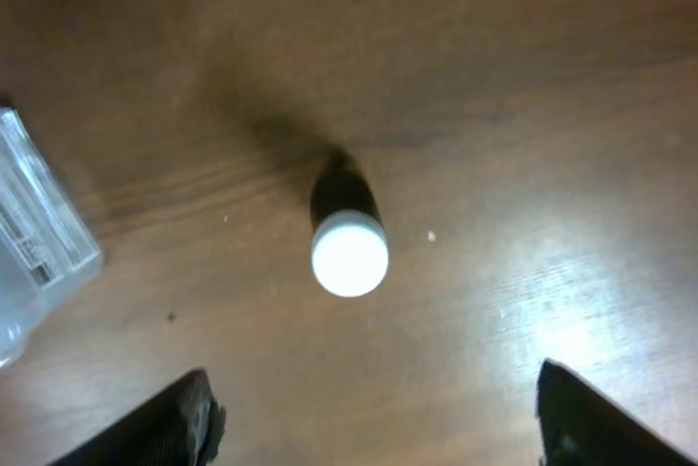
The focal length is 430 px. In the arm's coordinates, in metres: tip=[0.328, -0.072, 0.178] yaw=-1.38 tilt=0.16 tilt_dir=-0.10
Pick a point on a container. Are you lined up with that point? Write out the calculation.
Container: at (20, 250)
Spot straight below the gripper: (345, 213)
Gap right in the image ≈ -0.165 m
Gap up in the image ≈ -0.006 m
Image right, in the arm's axes = (cos(yaw), sin(yaw)) = (cos(-1.38), sin(-1.38)) = (0.190, -0.982)
Image up, in the arm's axes = (-sin(yaw), cos(yaw)) = (0.982, 0.190)
Move = gap right × image right + gap up × image up = -0.165 × (0.190, -0.982) + (-0.006) × (0.982, 0.190) = (-0.037, 0.161) m
Goal = tip + move = (0.328, -0.072) + (-0.037, 0.161) = (0.291, 0.089) m
Distance to move = √((-0.037)² + 0.161²) = 0.165 m
Lined up (within 0.02 m)? 0.165 ≥ 0.02, so no
